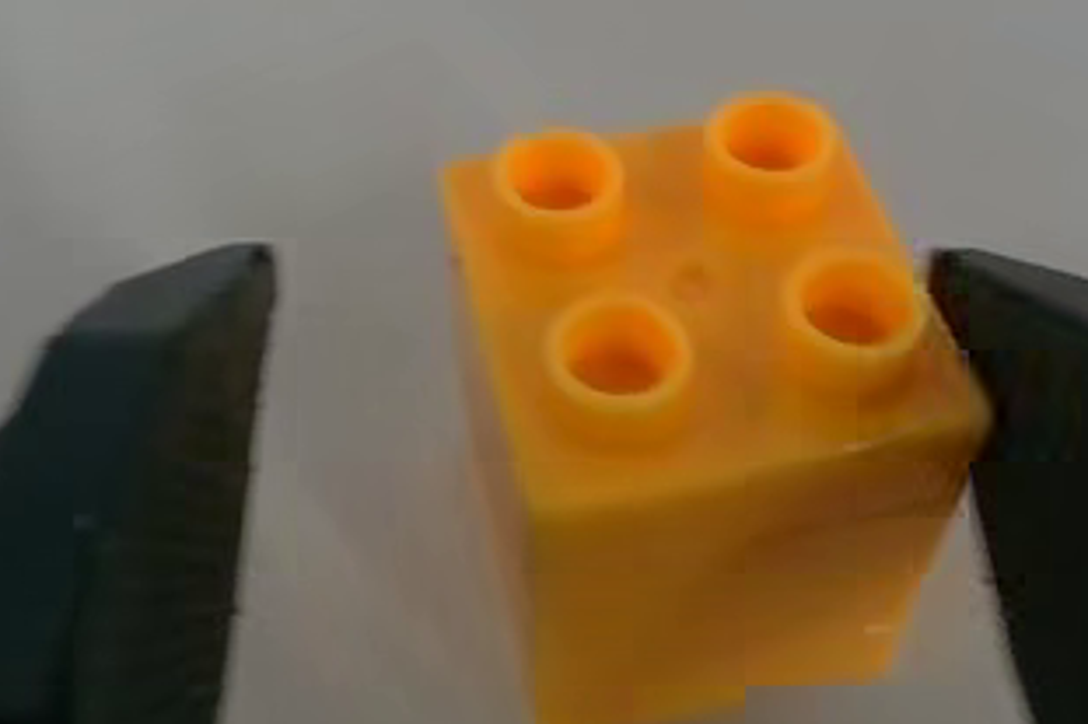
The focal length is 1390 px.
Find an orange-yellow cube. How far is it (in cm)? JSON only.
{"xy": [708, 410], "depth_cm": 9.2}
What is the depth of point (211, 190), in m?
0.16
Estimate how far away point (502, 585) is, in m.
0.12
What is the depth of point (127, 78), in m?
0.17
